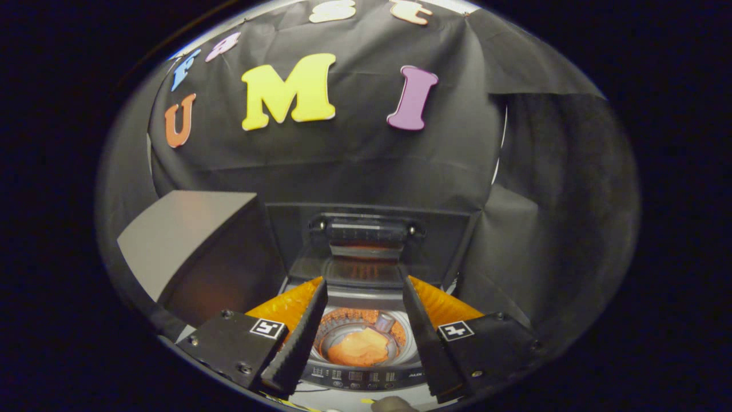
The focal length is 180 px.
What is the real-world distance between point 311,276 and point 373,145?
20.48 inches

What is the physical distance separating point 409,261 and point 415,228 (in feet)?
0.288

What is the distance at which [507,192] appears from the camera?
1.725 feet

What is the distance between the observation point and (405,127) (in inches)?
23.25

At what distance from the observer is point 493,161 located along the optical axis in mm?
540

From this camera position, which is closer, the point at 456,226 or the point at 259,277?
the point at 456,226

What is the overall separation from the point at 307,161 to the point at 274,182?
173mm

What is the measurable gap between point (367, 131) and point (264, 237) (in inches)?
19.56

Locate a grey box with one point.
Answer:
[189, 252]

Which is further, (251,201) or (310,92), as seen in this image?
(310,92)

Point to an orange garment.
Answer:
(360, 348)

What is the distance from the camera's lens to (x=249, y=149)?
0.549 m

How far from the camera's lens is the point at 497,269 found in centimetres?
53.0

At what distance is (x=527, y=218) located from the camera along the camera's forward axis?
0.438 meters

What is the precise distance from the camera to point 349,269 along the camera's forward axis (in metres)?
0.358

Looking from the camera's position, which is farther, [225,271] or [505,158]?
[505,158]

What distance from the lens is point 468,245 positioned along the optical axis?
0.695 metres

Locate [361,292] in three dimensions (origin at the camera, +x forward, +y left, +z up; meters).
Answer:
(0.363, 0.022, -0.209)

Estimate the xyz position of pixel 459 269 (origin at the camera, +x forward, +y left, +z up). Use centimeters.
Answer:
(74.5, -41.1, -32.1)

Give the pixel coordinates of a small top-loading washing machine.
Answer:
[366,375]
